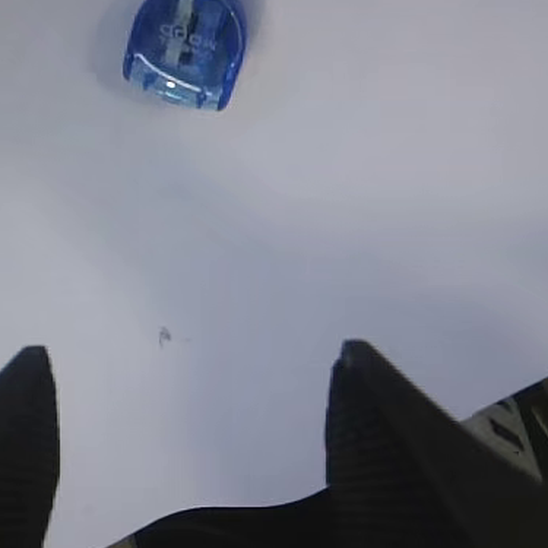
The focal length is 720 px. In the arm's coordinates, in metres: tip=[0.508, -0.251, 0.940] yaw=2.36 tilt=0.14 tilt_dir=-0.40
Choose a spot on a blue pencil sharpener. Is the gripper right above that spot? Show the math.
Blue pencil sharpener: pixel (187, 41)
Where the gripper would land: (231, 101)
Error right in the picture ≈ -0.013 m
Error up in the picture ≈ 0.023 m
Picture right, in the arm's axes = (cos(yaw), sin(yaw)) = (cos(2.36), sin(2.36)) = (-0.710, 0.704)
Picture up, in the arm's axes = (-sin(yaw), cos(yaw)) = (-0.704, -0.710)
Move = error right * picture right + error up * picture up = -0.013 * (-0.710, 0.704) + 0.023 * (-0.704, -0.710) = (-0.007, -0.025) m
New position = tip + move = (0.508, -0.251) + (-0.007, -0.025) = (0.501, -0.276) m
Distance to move = sqrt((-0.007)^2 + (-0.025)^2) = 0.026 m
Lined up (within 0.02 m)? 0.026 >= 0.02, so no
